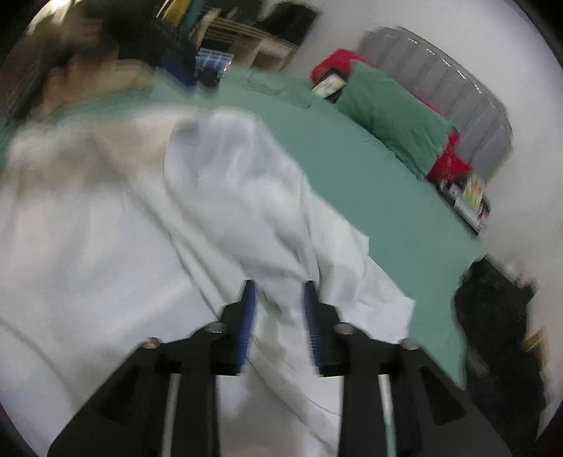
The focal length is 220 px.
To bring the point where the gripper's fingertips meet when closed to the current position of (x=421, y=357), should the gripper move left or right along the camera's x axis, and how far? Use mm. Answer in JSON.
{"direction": "right", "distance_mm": 48}

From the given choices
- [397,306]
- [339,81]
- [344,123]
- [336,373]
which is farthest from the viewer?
[339,81]

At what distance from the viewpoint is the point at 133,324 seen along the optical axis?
102mm

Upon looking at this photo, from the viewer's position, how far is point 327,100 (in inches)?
40.59

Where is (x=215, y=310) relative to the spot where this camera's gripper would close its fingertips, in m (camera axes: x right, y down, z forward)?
(-0.044, 0.015, 0.005)

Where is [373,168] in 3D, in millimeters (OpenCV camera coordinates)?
(236, -163, 492)

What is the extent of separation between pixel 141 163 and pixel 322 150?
13.05 inches

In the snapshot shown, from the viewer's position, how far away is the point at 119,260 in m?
0.123

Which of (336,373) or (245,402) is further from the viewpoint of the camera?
(245,402)

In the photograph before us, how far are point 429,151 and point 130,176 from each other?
3.599 ft

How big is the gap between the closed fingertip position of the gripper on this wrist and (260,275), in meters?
0.039

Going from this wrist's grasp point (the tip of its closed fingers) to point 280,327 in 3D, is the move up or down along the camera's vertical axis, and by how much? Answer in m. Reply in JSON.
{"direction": "down", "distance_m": 0.033}

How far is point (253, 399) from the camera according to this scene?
107 millimetres

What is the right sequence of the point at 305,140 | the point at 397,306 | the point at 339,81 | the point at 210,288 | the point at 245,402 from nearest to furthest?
the point at 245,402
the point at 210,288
the point at 397,306
the point at 305,140
the point at 339,81

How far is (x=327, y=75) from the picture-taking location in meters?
1.055

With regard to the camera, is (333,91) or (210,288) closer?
(210,288)

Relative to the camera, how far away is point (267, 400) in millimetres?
109

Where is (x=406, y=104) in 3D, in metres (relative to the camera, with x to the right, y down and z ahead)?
(0.623, -0.632, 0.791)

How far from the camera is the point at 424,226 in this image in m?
0.412

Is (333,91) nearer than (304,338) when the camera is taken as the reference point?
No

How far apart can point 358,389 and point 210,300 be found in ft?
0.378

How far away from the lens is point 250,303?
0.312 ft

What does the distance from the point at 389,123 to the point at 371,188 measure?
29.73 inches

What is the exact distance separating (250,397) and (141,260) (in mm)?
119

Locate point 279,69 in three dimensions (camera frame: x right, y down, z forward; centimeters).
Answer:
(-0.4, -145.2, 152.2)

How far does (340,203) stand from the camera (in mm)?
297
